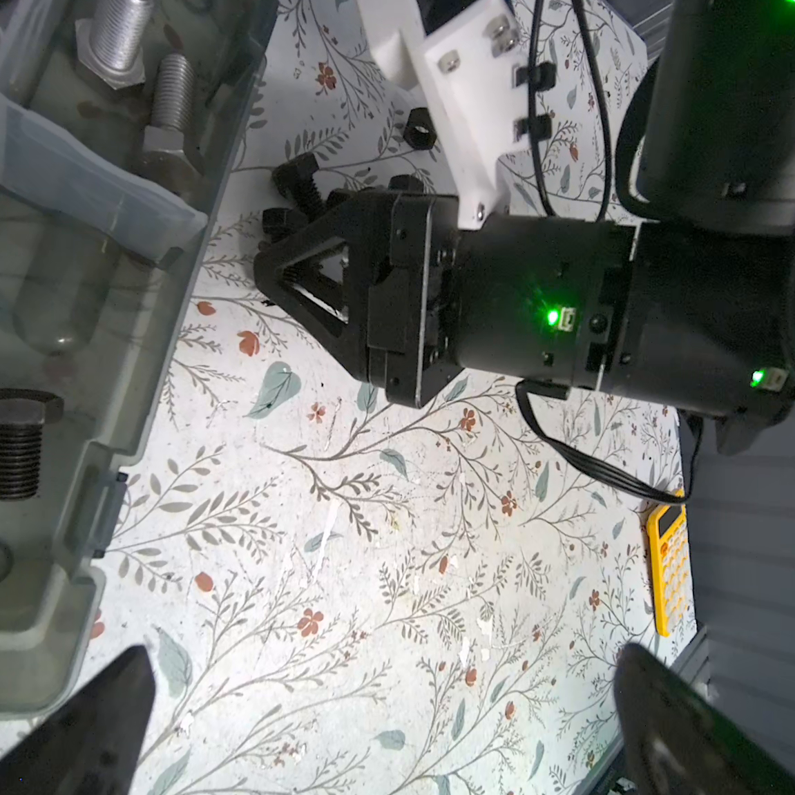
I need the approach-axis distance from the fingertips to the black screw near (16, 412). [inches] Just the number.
2.9
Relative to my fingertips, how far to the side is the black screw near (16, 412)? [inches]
left 4.6
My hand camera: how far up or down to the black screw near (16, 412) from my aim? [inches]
up 0.7
